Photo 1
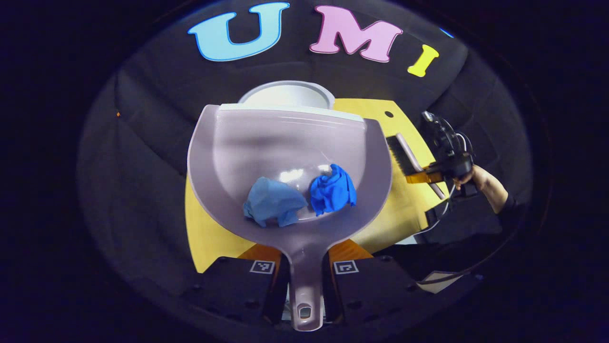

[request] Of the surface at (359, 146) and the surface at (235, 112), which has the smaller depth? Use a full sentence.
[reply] Looking at the surface at (359, 146) and the surface at (235, 112), what sits nearer the lens is the surface at (235, 112).
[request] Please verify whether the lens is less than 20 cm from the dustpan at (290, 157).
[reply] yes
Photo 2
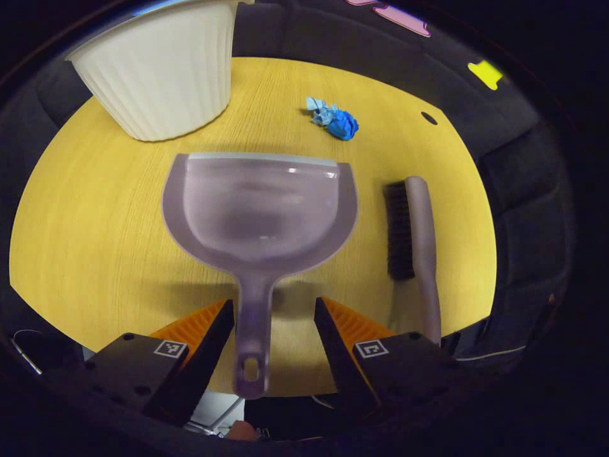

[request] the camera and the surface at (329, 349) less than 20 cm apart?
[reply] yes
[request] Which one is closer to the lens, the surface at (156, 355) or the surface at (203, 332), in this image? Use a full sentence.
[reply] Comparing the surface at (156, 355) and the surface at (203, 332), the smaller distance from the camera belongs to the surface at (156, 355).
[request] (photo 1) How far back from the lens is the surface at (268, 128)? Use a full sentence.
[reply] The range from the camera to the surface at (268, 128) is 14.5 cm.
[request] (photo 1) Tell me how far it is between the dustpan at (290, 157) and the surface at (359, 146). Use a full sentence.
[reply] The surface at (359, 146) lies at a distance from the dustpan at (290, 157) of about 7.9 cm.
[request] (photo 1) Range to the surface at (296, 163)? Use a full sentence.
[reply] Looking through the camera, the surface at (296, 163) is about 15.2 cm away.
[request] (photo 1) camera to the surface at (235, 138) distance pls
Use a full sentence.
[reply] The camera is separated from the surface at (235, 138) by 14.2 cm.
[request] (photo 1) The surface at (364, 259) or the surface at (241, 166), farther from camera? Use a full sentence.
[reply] Comparing the surface at (241, 166) and the surface at (364, 259), the more distant object is the surface at (241, 166).
